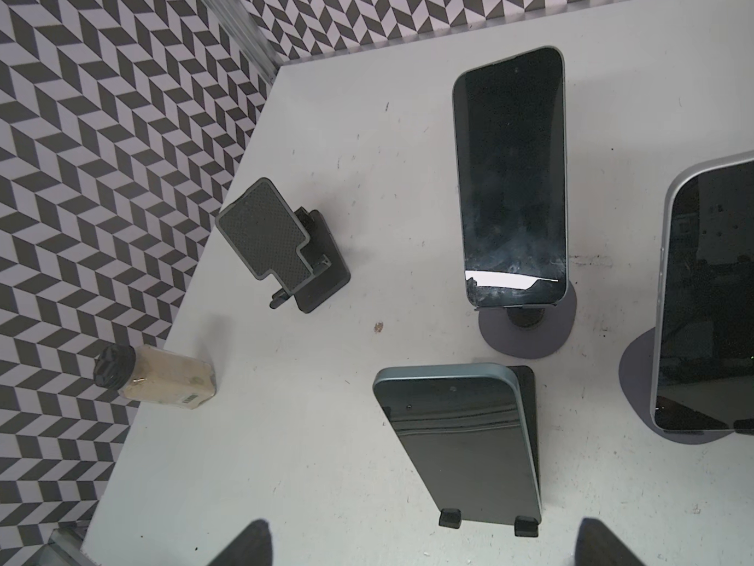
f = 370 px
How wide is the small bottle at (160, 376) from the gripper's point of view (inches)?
2.1 inches
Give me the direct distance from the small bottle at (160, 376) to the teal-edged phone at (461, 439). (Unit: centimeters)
33.9 centimeters
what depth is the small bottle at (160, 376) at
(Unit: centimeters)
37.7 centimeters
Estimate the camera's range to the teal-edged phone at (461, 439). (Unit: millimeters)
193 millimeters
